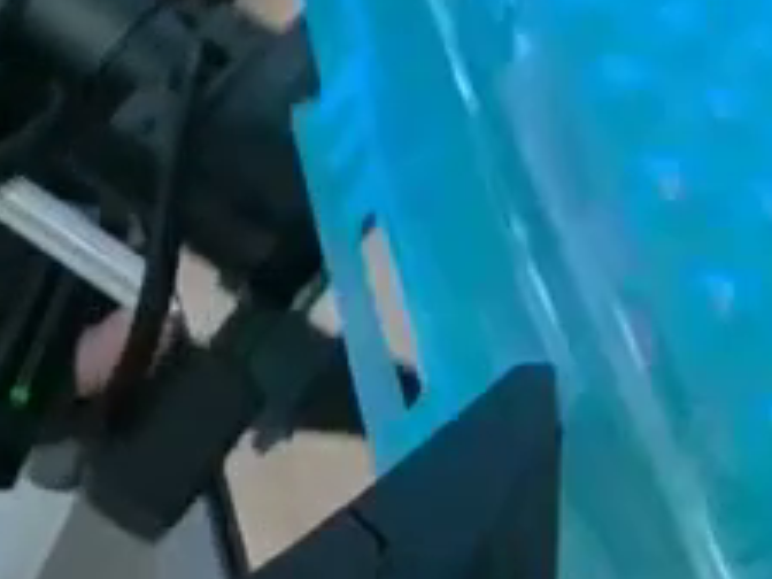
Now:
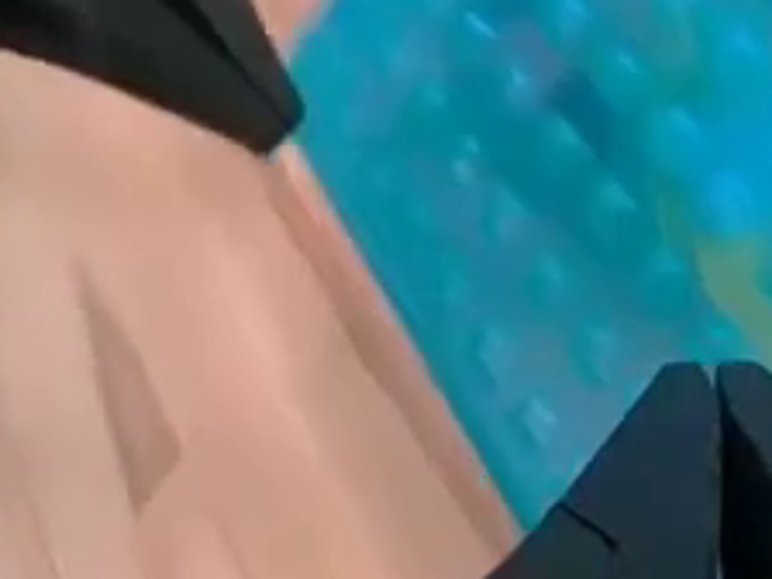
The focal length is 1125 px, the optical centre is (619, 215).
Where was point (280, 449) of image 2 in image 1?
hidden
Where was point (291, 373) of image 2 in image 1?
hidden
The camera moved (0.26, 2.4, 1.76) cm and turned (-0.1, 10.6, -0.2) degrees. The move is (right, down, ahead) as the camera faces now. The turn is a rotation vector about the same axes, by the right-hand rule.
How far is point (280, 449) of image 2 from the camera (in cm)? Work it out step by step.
In image 1: hidden, so can't triangulate
Depth by eye ≈ 33.7 cm
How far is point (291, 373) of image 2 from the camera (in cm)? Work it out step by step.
In image 1: hidden, so can't triangulate
Depth by eye ≈ 34.0 cm
